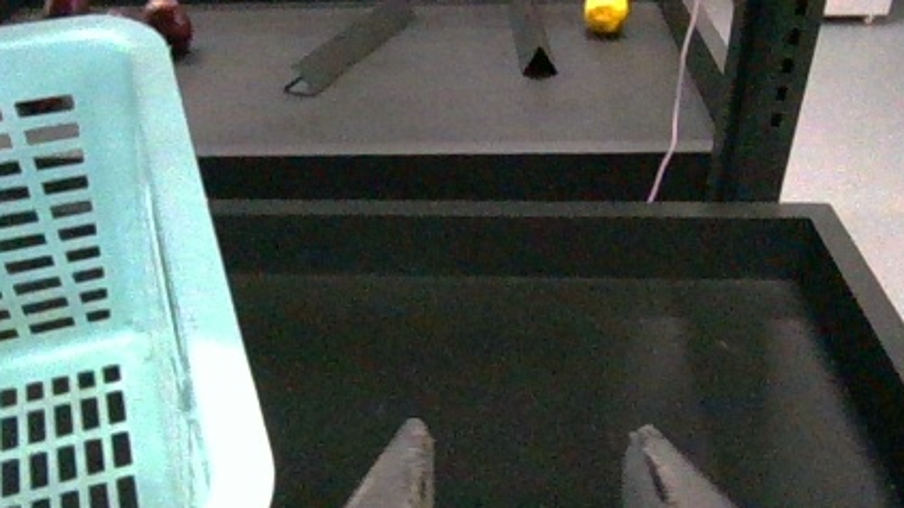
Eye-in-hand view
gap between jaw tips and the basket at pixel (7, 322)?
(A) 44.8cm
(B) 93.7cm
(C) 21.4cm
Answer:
A
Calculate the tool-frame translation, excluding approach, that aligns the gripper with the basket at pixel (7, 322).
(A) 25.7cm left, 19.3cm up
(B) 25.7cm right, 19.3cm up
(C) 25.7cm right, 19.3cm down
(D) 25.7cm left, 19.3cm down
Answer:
D
